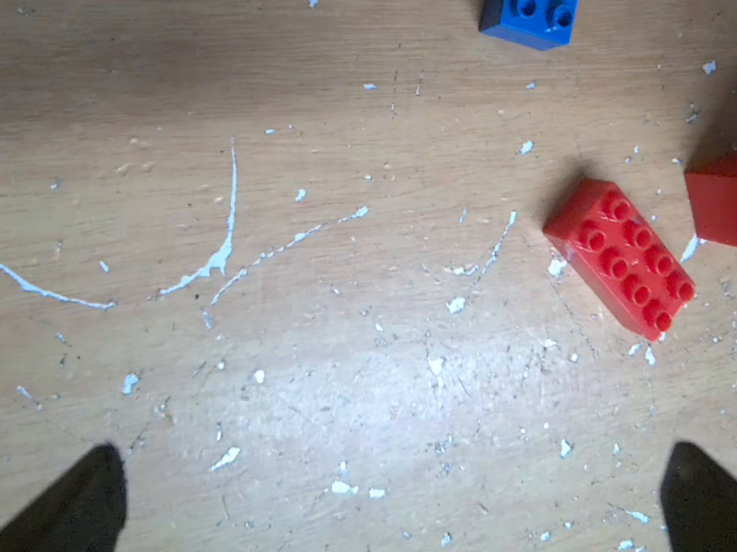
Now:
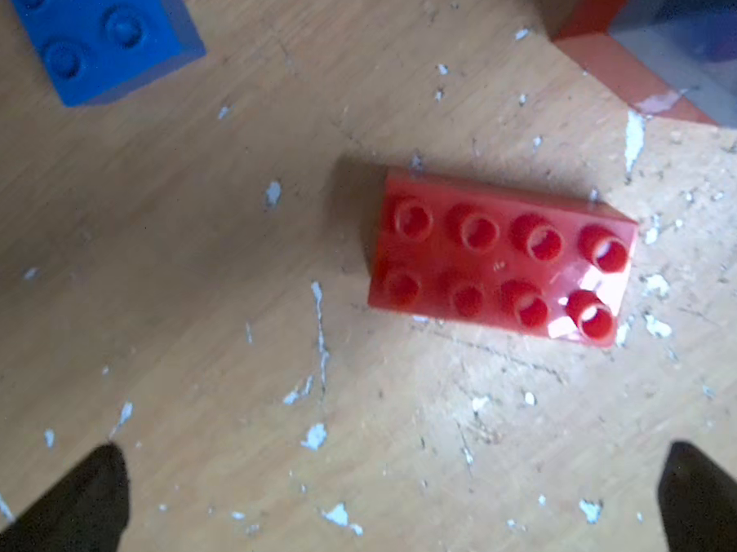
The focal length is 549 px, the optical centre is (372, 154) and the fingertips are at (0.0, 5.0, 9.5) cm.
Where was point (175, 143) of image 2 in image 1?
[498, 81]
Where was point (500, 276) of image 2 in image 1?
[631, 268]
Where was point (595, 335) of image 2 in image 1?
[653, 328]
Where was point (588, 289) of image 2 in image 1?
[663, 302]
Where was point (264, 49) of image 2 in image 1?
[568, 71]
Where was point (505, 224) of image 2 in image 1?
[650, 243]
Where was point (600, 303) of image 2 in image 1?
[663, 313]
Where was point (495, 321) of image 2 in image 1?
[620, 289]
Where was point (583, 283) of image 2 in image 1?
[662, 297]
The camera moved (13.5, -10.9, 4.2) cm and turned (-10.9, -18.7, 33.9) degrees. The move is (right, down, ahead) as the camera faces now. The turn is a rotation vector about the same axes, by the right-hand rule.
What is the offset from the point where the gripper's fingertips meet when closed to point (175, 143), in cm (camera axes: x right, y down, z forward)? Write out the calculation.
In image 1: (498, 81)
Lens distortion: small
Without the rotation = (498, 81) rotated by (10.9, 18.7, -33.9) degrees = (600, -169)
Disparity in x = 600 - 175 = 425 px
Pixels from centre = 600 - 372 = 228 px
Depth = (focal length · move right - pixels from centre · move ahead) / disparity = (549 · 13.5 - 228 · 4.2) / 425 = (7411.5 - 957.6) / 425 = 6453.9 / 425 = 15.2 cm
Right of the camera = (x - centre x) · depth / focal length = (175 - 372) · 15.2 / 549 = -5.5 cm
Down from the camera = (y - centre y) · depth / focal length = (143 - 154) · 15.2 / 549 = -0.3 cm
Offset = (right, down, depth) - fingertips = (-5.5, -0.3, 15.2) - (0.0, 5.0, 9.5) = (-5.5, -5.3, 5.7) cm
Is that point where the fingertips would close? no
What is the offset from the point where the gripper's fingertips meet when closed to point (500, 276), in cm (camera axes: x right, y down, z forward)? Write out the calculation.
In image 1: (631, 268)
Lens distortion: small
Without the rotation = (631, 268) rotated by (10.9, 18.7, -33.9) degrees = (888, -86)
Disparity in x = 888 - 500 = 388 px
Pixels from centre = 888 - 372 = 516 px
Depth = (focal length · move right - pixels from centre · move ahead) / disparity = (549 · 13.5 - 516 · 4.2) / 388 = (7411.5 - 2167.2) / 388 = 5244.3 / 388 = 13.5 cm
Right of the camera ≈ 3.1 cm
Down from the camera ≈ 2.8 cm
Offset = (right, down, depth) - fingertips = (3.1, 2.8, 13.5) - (0.0, 5.0, 9.5) = (3.1, -2.2, 4.0) cm
Is that point where the fingertips would close? no
